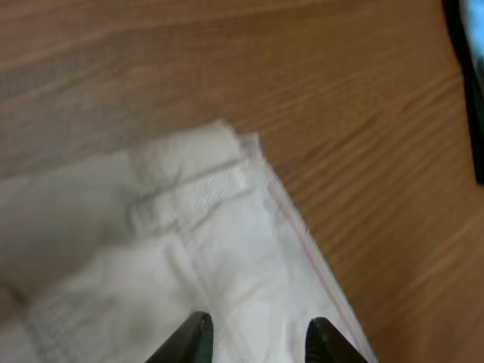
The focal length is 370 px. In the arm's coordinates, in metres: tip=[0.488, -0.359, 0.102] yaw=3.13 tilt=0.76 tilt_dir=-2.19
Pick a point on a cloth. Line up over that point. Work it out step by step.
Cloth: pixel (67, 259)
Spot straight below the gripper: (163, 293)
Gap right in the image ≈ -0.045 m
Gap up in the image ≈ 0.016 m
Image right, in the arm's axes = (cos(yaw), sin(yaw)) = (cos(3.13), sin(3.13)) = (-1.000, 0.012)
Image up, in the arm's axes = (-sin(yaw), cos(yaw)) = (-0.012, -1.000)
Move = gap right · image right + gap up · image up = -0.045 · (-1.000, 0.012) + 0.016 · (-0.012, -1.000) = (0.045, -0.017) m
Target = tip + move = (0.488, -0.359) + (0.045, -0.017) = (0.533, -0.376) m
Distance to move = √(0.045² + (-0.017)²) = 0.048 m
Lined up to begin with (within 0.02 m)? 0.048 ≥ 0.02, so no
